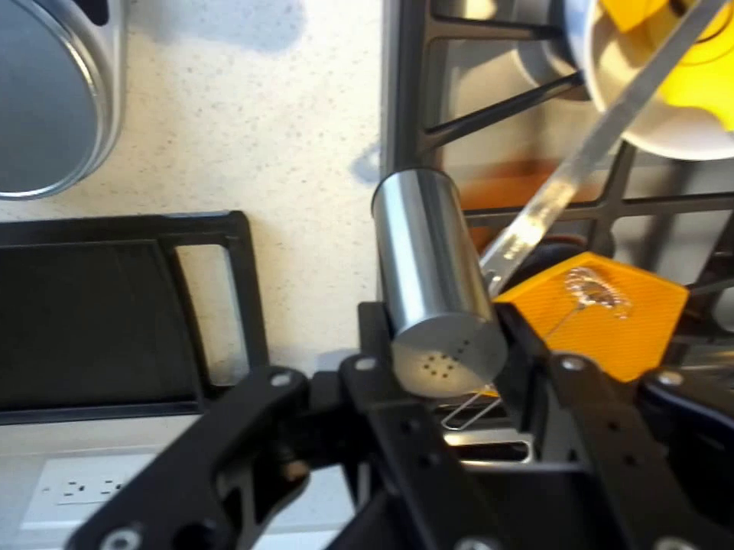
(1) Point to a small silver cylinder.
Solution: <422, 252>
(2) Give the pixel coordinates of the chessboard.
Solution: not in the image
